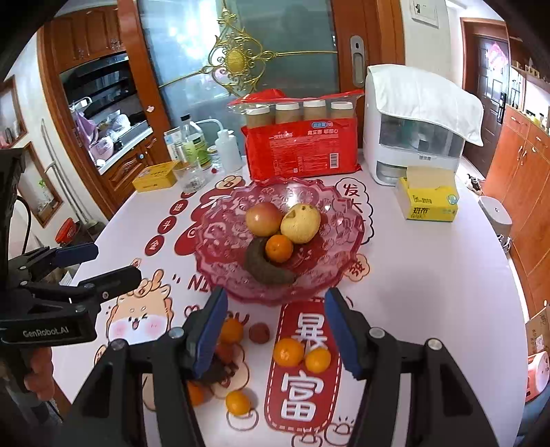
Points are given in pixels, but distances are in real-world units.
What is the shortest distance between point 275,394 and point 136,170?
173.3 cm

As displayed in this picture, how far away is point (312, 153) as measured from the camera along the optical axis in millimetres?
472

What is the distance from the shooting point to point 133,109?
1.586 metres

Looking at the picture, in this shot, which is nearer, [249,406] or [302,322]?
[249,406]

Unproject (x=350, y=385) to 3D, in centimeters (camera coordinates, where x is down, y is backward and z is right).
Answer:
(19.7, -21.3, 9.9)

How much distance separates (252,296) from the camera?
9.94 inches

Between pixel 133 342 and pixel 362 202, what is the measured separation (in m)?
0.552

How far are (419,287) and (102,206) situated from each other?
1.622 meters

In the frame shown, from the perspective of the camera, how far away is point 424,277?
29.5 cm

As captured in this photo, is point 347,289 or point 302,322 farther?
point 347,289

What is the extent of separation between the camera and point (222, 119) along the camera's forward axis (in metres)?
0.623

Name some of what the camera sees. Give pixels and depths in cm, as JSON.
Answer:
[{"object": "pear", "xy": [300, 222], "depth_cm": 33.8}, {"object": "dark curved fruit", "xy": [264, 266], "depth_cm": 30.8}, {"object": "yellow tissue box", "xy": [429, 199], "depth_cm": 34.6}, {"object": "lychee", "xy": [258, 333], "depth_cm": 26.3}, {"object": "apple", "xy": [263, 219], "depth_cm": 35.8}, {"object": "cloth", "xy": [422, 94], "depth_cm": 26.9}]

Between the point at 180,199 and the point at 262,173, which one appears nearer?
the point at 262,173

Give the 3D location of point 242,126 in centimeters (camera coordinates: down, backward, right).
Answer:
(-26.5, -45.0, -8.0)

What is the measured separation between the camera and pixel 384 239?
36.5 centimetres

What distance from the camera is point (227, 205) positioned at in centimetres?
40.3

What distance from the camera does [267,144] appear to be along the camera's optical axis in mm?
453

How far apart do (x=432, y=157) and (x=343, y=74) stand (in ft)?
1.073
